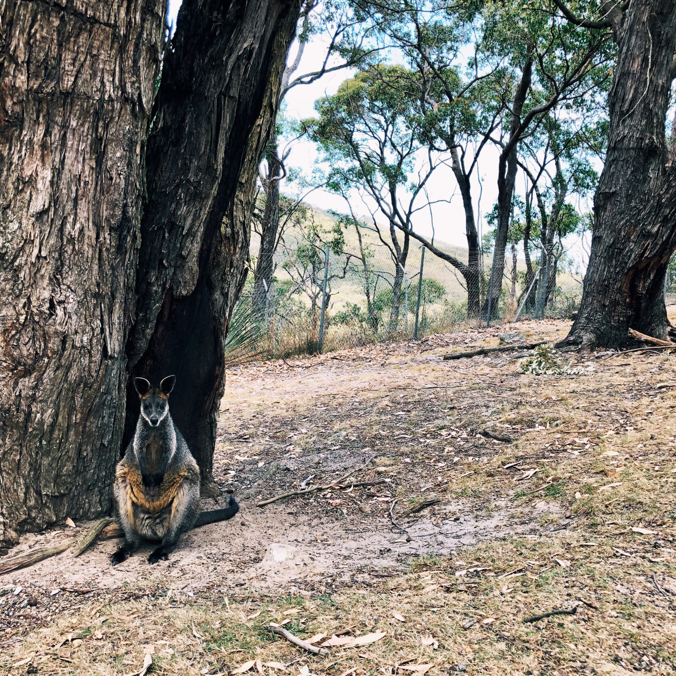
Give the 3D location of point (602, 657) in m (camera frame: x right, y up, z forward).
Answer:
(1.23, -1.48, 2.65)

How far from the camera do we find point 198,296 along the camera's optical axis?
16.4 ft

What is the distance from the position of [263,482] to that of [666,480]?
149 inches

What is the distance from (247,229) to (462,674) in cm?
384

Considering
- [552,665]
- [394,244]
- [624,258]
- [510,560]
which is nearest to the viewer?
[552,665]

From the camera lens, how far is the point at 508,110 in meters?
21.2

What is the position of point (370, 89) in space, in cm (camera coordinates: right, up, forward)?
(141, 1090, 2495)

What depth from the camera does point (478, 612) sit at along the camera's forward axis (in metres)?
3.09

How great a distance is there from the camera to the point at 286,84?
20.8 metres

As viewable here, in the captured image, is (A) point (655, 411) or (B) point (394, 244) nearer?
(A) point (655, 411)

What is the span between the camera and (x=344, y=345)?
14.8m

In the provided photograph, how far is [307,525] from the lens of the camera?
491 cm

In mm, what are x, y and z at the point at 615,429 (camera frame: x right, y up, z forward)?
(2763, -917, 5676)

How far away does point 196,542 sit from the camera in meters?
4.49

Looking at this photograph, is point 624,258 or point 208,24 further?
point 624,258

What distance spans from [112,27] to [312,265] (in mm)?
22096

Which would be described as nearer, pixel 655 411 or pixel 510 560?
pixel 510 560

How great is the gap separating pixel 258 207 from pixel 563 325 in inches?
672

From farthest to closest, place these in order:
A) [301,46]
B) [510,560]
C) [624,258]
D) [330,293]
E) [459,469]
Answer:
1. [301,46]
2. [330,293]
3. [624,258]
4. [459,469]
5. [510,560]

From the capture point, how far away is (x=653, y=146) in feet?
28.4

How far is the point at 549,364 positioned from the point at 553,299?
20965 mm

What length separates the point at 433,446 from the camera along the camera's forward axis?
247 inches

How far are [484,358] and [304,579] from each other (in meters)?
7.32
